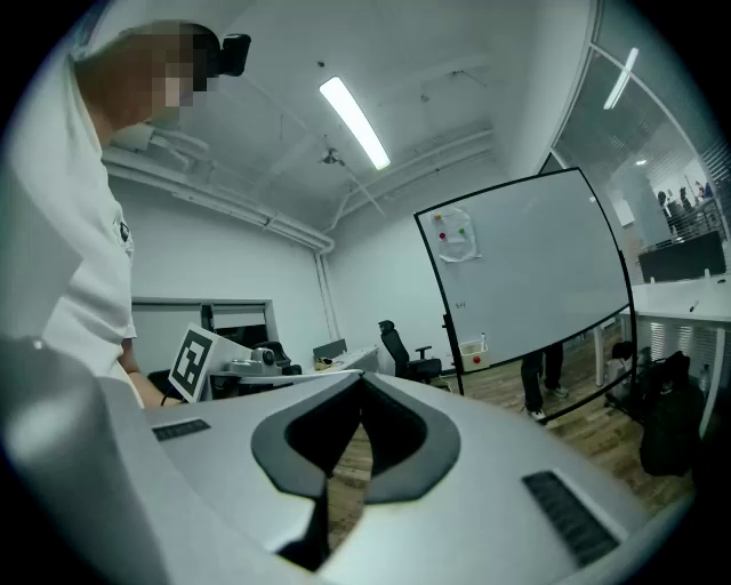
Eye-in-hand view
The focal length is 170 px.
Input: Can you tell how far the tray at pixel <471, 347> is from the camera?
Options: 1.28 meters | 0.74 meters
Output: 0.74 meters
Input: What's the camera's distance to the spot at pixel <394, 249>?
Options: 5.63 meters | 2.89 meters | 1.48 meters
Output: 2.89 meters
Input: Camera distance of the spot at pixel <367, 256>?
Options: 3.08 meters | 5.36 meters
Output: 3.08 meters
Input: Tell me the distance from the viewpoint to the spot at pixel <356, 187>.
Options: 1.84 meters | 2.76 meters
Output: 2.76 meters
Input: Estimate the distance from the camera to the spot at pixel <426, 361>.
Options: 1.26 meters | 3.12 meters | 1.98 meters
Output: 1.98 meters
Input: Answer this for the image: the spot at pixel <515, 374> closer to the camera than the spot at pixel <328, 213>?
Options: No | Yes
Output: Yes
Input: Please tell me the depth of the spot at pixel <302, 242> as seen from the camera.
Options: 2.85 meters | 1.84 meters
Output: 2.85 meters
